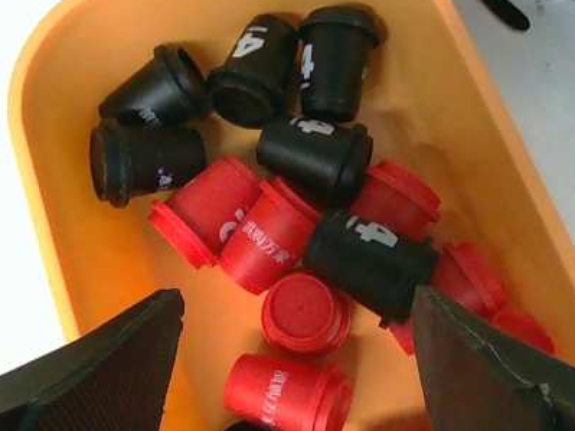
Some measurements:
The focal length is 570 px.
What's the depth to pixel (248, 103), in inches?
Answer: About 9.4 inches.
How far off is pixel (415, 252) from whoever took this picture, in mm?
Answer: About 191 millimeters.
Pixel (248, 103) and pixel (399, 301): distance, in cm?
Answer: About 10.7 centimeters.
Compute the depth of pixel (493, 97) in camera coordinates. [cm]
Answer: About 19.0 centimeters.
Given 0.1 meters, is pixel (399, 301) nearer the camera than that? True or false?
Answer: False.
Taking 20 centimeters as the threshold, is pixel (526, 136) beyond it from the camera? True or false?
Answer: True.
